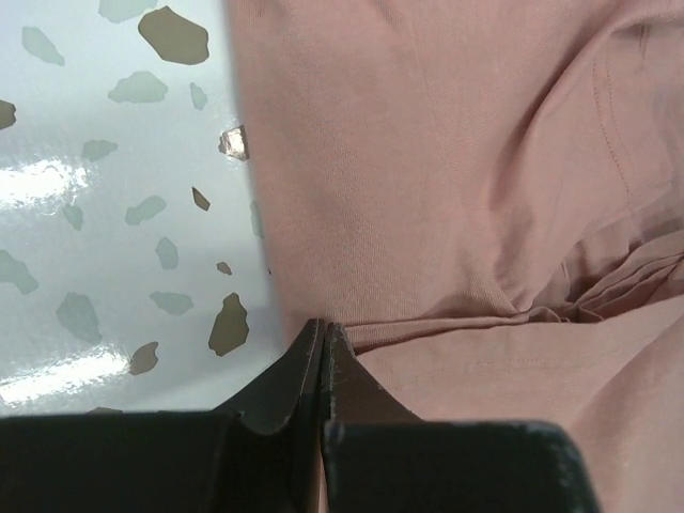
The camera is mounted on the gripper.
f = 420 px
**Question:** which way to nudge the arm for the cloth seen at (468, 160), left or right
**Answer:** Right for the cloth seen at (468, 160).

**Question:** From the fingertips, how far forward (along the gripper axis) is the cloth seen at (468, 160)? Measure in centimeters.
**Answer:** About 6.1 centimeters.

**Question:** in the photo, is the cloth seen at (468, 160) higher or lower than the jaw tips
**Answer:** In the photo, the cloth seen at (468, 160) appears higher than the jaw tips.

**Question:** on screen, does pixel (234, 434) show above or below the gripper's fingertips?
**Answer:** Pixel (234, 434) appears below the gripper's fingertips in the camera image.

